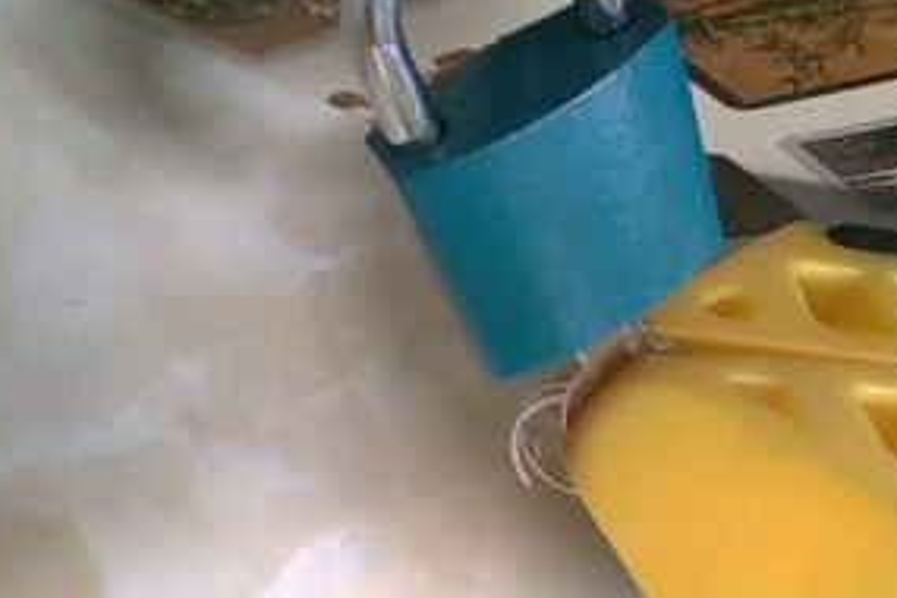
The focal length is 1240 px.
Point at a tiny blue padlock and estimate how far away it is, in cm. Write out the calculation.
Location: (549, 171)
Endpoints: (385, 166), (669, 17)
Size in pixels = sqrt((669 - 385)^2 + (166 - 17)^2) = 321 px
Physical size ≈ 2.4 cm
Distance from the camera = focal length * physical size / size in pixels = 1240 * 2.4 / 321 = 9.3 cm
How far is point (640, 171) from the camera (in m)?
0.095
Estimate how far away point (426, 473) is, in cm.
14.8
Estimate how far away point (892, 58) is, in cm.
11.9
